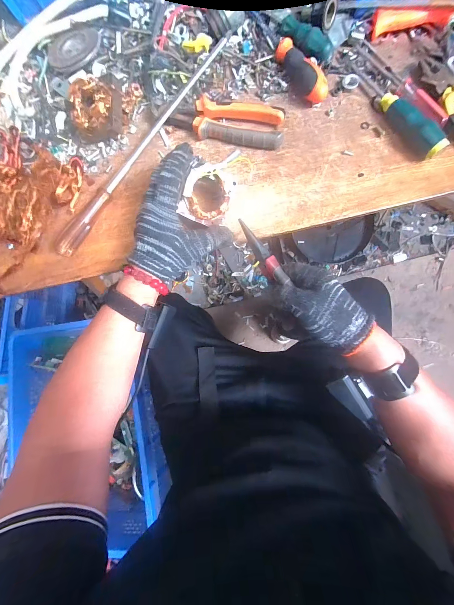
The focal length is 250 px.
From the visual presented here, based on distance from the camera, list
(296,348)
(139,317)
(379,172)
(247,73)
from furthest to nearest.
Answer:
1. (296,348)
2. (247,73)
3. (379,172)
4. (139,317)

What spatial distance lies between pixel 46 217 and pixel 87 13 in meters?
0.327

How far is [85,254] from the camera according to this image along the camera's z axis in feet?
1.244

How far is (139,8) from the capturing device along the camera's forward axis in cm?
39.0

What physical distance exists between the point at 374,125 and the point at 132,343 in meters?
0.447

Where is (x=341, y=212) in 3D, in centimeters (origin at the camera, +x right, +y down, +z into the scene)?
(16.1, -12.7, 34.5)

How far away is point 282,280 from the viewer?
1.019 feet

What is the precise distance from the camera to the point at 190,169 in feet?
0.969

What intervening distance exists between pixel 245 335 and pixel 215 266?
0.341 meters

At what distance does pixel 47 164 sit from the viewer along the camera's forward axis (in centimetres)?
34.1

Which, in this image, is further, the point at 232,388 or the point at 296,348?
the point at 296,348

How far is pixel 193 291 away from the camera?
42.46 inches

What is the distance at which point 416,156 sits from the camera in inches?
12.95

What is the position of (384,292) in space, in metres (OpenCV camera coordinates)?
(0.337, -0.022, 0.525)

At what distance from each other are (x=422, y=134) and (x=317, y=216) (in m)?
0.159

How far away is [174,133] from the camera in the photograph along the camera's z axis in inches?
15.10

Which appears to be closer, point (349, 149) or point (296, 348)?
point (349, 149)

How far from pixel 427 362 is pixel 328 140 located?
102.3cm

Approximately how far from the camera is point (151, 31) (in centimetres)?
38.8

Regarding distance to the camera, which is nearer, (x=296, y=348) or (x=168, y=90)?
(x=168, y=90)

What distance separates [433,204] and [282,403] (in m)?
1.166

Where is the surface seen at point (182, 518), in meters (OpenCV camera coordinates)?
(-0.050, 0.242, 0.274)

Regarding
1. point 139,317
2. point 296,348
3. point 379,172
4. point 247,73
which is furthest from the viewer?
point 296,348
